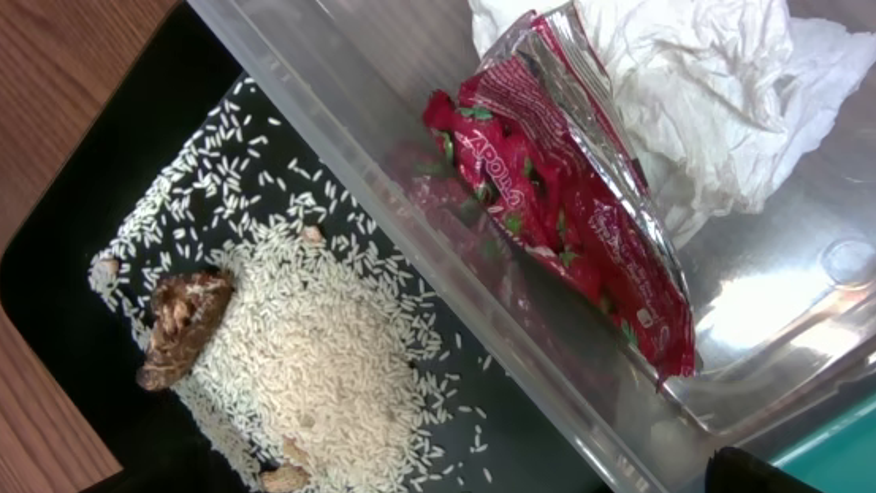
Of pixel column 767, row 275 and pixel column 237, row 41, pixel column 237, row 41 is higher.
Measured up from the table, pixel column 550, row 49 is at 0.040 meters.
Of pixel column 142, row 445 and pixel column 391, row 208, pixel column 391, row 208 is higher.
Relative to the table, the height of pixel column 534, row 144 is 0.037 meters.
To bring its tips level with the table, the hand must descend 0.127 meters.
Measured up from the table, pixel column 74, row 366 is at 0.032 meters.
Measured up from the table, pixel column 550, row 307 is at 0.030 meters.
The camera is 0.215 meters above the table.
